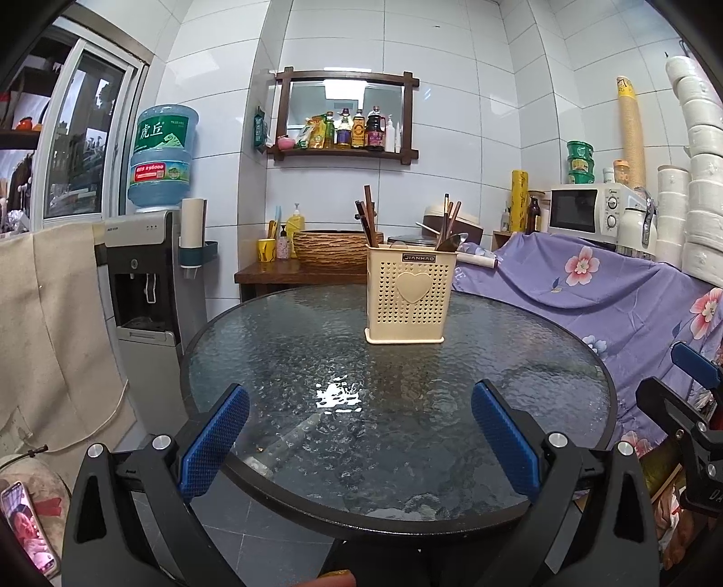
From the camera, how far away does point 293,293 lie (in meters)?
0.735

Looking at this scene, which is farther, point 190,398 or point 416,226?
point 416,226

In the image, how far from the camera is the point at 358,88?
1180 millimetres

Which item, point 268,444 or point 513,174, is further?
point 513,174

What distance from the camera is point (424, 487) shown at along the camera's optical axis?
0.603 feet

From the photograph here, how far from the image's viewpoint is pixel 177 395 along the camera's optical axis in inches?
33.53

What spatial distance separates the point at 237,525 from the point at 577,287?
1.408 meters

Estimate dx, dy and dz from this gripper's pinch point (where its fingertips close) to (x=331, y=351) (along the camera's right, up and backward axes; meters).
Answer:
(-0.045, -0.039, -0.290)

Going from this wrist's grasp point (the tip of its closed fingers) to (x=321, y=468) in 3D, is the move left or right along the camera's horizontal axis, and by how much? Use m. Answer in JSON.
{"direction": "left", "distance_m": 0.033}

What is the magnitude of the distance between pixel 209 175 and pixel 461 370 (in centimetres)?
110.0

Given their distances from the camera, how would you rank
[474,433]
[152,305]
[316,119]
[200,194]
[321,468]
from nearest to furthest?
[321,468]
[474,433]
[152,305]
[200,194]
[316,119]

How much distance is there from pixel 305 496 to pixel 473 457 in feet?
0.499

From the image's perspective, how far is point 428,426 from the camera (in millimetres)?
261

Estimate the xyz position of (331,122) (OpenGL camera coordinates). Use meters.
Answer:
(-0.148, 0.910, -1.169)

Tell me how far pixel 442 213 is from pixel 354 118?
0.653m

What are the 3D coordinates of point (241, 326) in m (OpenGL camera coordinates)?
(-0.227, -0.043, -0.492)

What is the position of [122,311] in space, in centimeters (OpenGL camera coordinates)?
(-90.0, -2.9, -75.9)

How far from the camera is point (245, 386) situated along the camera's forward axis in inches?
12.24

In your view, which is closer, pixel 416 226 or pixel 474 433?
pixel 474 433

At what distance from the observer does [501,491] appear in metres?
0.170

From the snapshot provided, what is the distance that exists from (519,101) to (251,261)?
1.866 meters

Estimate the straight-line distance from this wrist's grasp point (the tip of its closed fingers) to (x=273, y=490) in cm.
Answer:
13.3

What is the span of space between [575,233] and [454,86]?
3.554ft

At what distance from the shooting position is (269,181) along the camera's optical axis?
1297mm

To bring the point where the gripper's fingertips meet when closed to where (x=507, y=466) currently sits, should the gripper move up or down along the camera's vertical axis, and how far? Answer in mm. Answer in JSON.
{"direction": "down", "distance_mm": 20}

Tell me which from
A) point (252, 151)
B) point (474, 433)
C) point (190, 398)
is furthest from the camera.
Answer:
point (252, 151)

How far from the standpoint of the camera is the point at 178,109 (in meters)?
0.633
